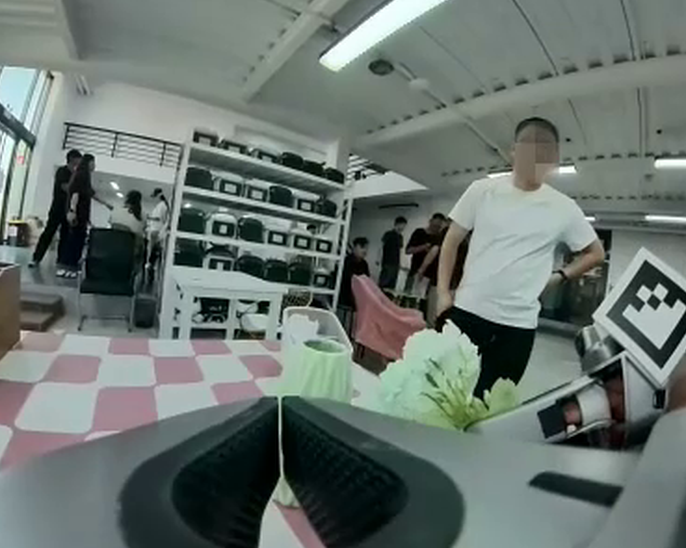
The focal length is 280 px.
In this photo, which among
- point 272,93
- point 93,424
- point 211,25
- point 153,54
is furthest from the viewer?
point 272,93

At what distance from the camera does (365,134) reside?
3.908 metres

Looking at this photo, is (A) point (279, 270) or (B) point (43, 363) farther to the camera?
(A) point (279, 270)

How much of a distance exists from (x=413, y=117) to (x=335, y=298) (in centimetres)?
247.7

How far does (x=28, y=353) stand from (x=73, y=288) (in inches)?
113.45

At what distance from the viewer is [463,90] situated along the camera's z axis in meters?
2.585

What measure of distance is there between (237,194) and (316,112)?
1747 millimetres

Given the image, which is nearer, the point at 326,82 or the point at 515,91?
the point at 515,91

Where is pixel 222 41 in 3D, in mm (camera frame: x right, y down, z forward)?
(-1022, -2200, 1975)

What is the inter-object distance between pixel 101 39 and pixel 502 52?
3739 mm

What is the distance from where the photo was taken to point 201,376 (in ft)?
1.083

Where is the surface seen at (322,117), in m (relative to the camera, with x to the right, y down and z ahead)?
(-0.210, -2.112, 3.491)

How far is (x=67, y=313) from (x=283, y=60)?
323.8 cm

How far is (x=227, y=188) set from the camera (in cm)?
246.6

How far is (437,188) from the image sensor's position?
16.950 feet

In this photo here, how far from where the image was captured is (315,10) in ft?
5.047

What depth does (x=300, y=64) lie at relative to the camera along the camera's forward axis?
2384 mm

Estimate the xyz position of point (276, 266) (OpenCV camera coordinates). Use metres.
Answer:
(-0.724, -0.080, 2.991)

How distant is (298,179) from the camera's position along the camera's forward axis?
10.053 ft

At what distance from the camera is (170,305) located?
6.627 feet

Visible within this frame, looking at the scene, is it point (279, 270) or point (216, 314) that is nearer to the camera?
point (216, 314)

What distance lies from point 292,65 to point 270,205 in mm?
1481

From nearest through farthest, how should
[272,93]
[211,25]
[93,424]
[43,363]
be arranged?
[93,424]
[43,363]
[211,25]
[272,93]
